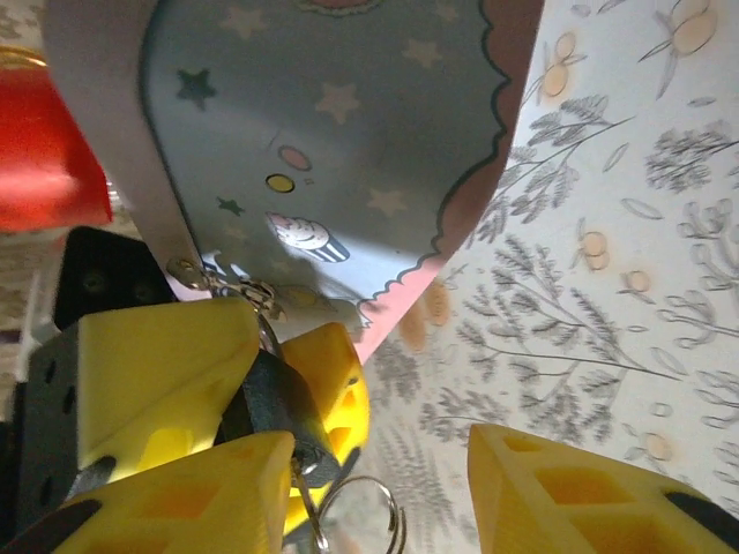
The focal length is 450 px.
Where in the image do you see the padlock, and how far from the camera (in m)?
[273,399], 0.099 m

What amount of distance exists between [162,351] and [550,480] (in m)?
0.08

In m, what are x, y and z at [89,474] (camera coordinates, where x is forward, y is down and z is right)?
(0.082, 0.036, -0.052)

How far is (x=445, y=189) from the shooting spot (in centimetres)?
7.7

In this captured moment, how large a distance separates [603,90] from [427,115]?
0.10m

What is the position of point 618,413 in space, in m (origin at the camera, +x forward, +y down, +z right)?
(0.159, 0.049, 0.087)

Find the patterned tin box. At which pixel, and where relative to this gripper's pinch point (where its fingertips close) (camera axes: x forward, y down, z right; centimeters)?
(346, 139), offset (-2.0, -5.8, -0.5)

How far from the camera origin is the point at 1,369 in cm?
69.7

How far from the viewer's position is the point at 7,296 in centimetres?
72.7

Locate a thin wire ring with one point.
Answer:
(373, 507)

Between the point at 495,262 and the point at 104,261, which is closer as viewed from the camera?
the point at 104,261

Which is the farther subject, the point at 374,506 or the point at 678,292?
the point at 374,506

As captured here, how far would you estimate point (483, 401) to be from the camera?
0.24 metres

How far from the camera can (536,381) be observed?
197 millimetres

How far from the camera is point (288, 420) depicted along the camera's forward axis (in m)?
0.10

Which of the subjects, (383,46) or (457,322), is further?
(457,322)

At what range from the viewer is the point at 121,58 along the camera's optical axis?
0.07m

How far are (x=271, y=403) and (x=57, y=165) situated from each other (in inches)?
7.27

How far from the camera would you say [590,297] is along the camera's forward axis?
16.2 cm

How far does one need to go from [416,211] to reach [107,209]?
0.22 m
